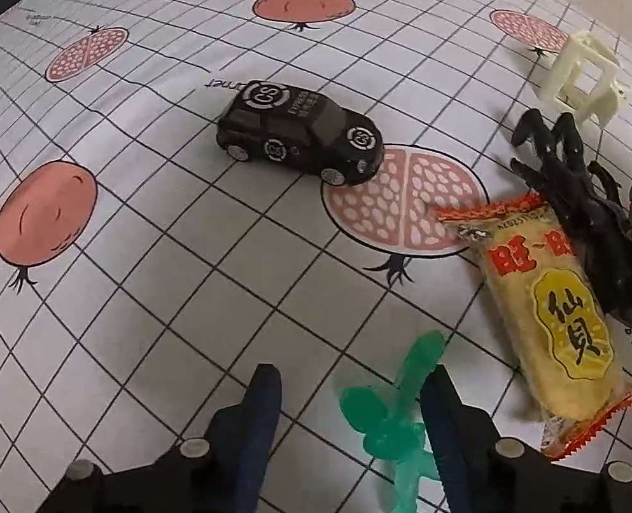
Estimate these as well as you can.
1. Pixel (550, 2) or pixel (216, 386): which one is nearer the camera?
pixel (216, 386)
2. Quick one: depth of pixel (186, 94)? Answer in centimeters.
19.4 cm
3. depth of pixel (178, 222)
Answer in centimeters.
15.7 cm
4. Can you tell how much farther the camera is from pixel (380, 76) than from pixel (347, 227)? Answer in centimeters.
4.3 cm
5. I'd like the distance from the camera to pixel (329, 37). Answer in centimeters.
21.6 cm
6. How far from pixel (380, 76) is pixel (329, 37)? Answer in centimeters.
4.9 cm
